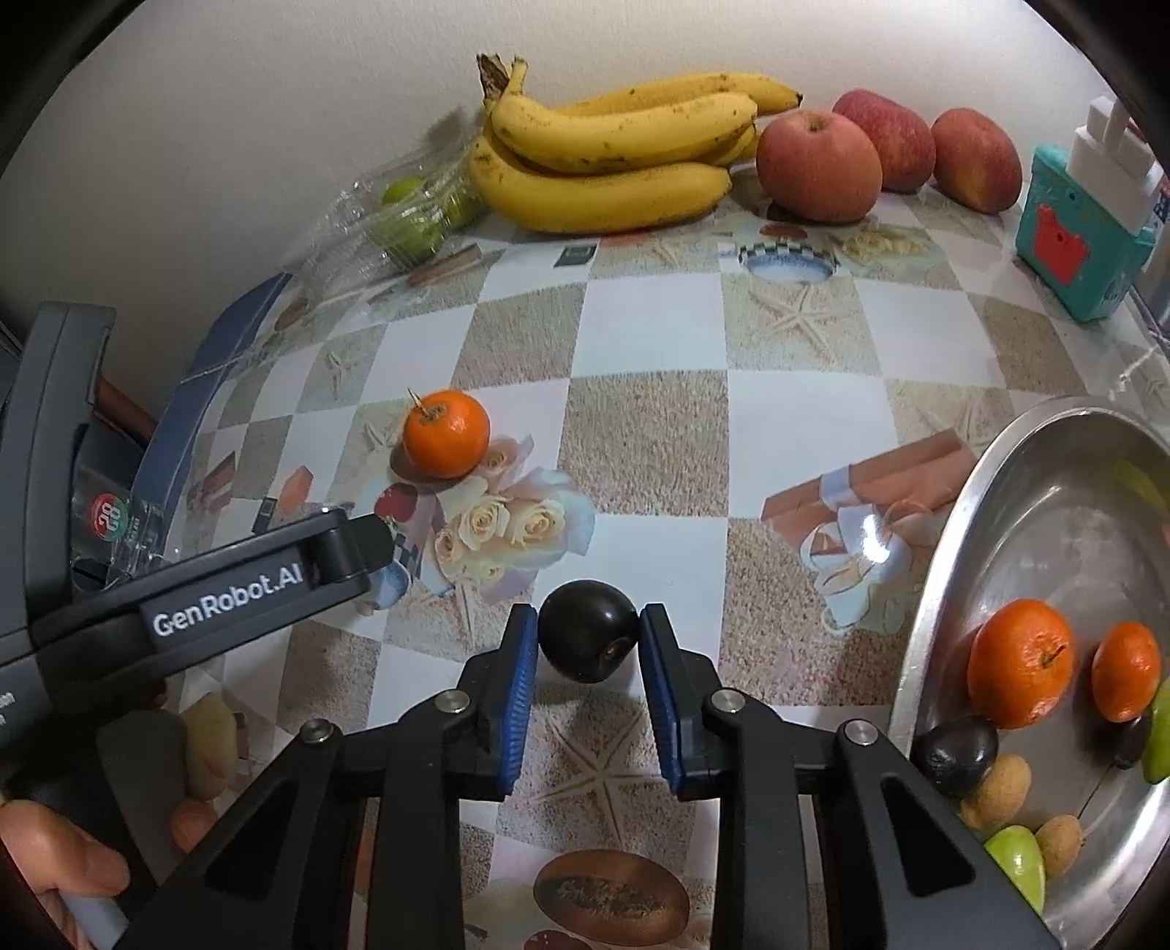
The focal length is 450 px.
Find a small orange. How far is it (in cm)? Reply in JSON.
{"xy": [444, 433], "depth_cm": 16.7}
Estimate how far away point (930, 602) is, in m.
0.088
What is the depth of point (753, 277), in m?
0.183
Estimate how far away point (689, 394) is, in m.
0.169
